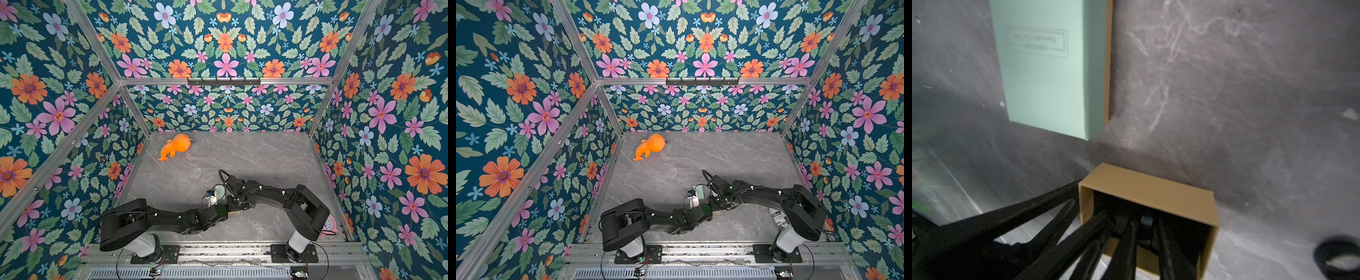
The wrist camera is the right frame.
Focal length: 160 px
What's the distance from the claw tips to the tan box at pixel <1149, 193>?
2.1cm
